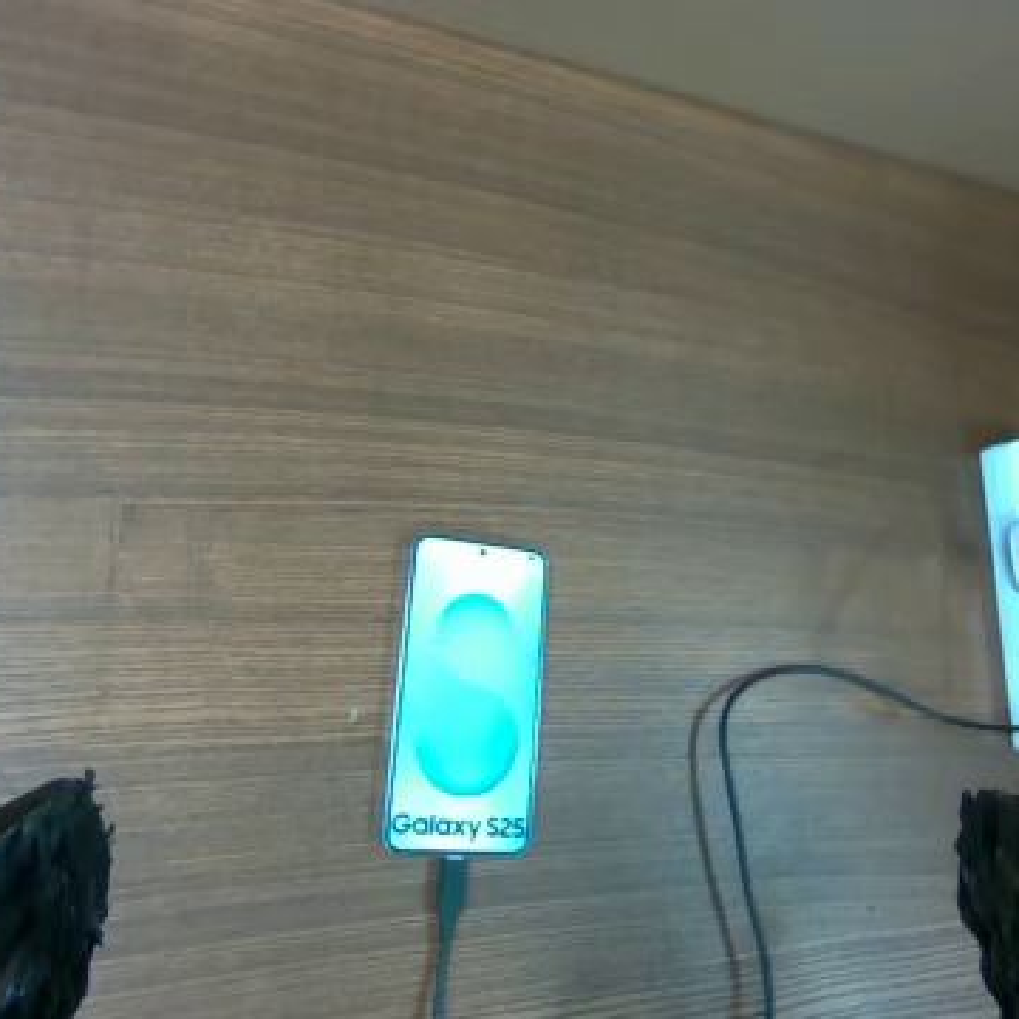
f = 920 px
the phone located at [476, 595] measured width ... 69mm.
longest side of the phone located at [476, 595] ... 144mm.
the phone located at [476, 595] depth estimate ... 448mm.
